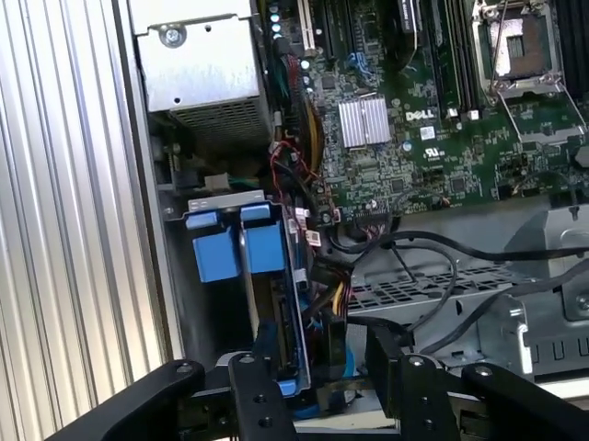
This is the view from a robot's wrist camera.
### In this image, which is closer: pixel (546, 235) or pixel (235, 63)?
The nearer one is pixel (235, 63).

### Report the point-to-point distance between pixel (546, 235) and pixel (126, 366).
About 15.5 inches apart.

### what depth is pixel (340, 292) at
It's roughly 7.5 inches from the lens.

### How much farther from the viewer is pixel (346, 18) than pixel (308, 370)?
4.9 inches more distance.

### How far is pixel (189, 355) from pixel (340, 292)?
4.1 inches or so.

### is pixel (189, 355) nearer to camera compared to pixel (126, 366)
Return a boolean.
True

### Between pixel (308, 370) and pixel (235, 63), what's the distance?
They're about 7.1 inches apart.

